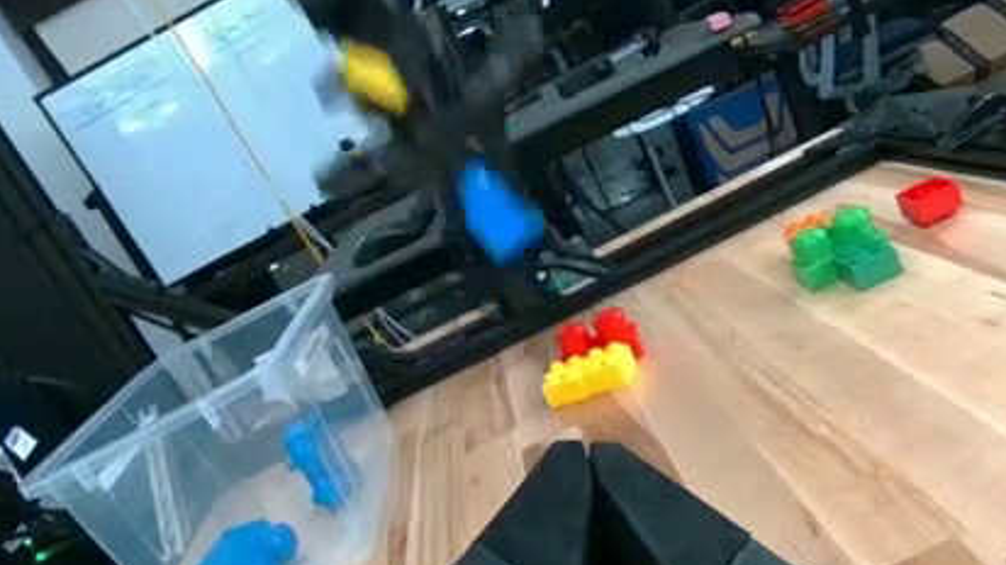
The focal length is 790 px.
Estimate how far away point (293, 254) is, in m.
3.536
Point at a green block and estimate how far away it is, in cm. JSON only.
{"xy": [870, 264], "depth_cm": 53.1}
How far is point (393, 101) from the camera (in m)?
0.491
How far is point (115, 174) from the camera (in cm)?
335.3
